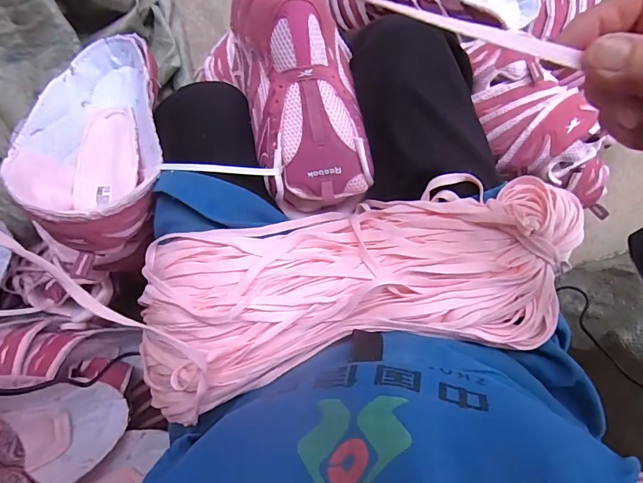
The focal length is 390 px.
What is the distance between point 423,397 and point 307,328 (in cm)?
11.7

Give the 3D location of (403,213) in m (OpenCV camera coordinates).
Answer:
(0.071, -0.024, 0.339)

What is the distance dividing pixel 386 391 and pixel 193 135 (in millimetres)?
303

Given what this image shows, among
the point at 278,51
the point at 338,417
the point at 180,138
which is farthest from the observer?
the point at 180,138

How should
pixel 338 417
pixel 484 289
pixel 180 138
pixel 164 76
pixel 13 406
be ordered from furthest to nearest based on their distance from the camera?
pixel 164 76, pixel 13 406, pixel 180 138, pixel 484 289, pixel 338 417

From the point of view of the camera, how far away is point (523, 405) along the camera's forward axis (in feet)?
0.822

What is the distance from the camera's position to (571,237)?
0.316 meters

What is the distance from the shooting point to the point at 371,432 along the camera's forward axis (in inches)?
8.51

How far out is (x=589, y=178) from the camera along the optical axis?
2.034ft

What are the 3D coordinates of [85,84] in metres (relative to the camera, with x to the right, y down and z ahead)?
(-0.257, -0.172, 0.430)

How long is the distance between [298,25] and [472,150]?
7.21 inches

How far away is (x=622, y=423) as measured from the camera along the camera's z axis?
0.551 meters

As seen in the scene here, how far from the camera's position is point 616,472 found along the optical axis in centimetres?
20.2

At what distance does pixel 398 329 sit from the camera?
1.050 ft

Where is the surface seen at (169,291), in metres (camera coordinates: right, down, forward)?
(-0.134, 0.044, 0.347)

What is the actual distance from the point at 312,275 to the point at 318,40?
20.5 cm

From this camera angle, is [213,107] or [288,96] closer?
[288,96]

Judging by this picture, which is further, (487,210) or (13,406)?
(13,406)

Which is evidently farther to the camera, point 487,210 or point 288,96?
point 288,96

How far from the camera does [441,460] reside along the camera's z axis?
7.73 inches

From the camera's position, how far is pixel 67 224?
35.5cm

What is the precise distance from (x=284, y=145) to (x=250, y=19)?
0.109 m

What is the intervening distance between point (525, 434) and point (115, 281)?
0.563 meters
